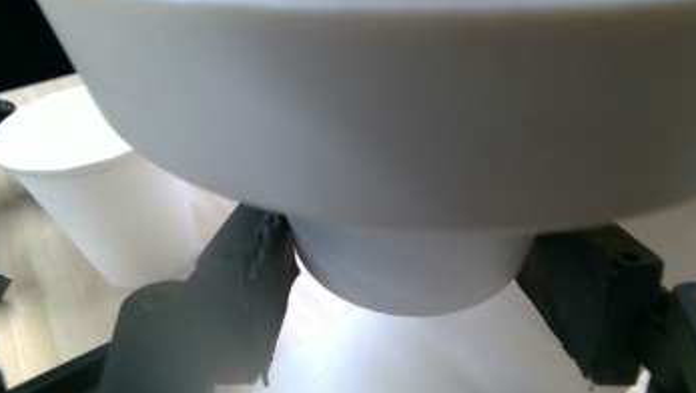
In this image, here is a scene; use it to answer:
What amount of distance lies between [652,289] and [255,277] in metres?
0.07

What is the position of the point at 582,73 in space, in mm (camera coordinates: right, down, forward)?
(22, -12, 40)

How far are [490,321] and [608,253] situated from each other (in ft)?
0.34

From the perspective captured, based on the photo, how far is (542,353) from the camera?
147 mm

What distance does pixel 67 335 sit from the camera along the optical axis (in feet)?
0.72

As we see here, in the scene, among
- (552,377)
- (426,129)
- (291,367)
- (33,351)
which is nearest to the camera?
(426,129)

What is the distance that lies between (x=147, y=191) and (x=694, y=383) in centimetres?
20.6

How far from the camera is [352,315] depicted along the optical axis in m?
0.21

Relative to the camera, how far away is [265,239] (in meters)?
0.08

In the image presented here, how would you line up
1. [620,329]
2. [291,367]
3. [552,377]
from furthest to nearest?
[291,367] → [552,377] → [620,329]

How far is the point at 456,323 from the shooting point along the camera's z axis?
18.7 centimetres

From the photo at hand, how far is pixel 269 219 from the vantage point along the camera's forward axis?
3.40 inches

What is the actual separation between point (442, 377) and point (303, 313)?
0.08 metres

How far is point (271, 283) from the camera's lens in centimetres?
8.2

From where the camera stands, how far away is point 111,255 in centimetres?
22.1

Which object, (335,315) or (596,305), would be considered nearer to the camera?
(596,305)

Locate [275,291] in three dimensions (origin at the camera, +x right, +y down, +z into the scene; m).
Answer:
(-0.014, 0.018, 0.085)

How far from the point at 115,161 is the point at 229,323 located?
0.14 metres

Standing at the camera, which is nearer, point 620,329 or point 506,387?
point 620,329

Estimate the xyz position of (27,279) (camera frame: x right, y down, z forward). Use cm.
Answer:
(-17.8, 4.6, 24.9)

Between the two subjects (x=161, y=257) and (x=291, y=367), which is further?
(x=161, y=257)

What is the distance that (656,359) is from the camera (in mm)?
67

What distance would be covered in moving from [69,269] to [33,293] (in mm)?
20
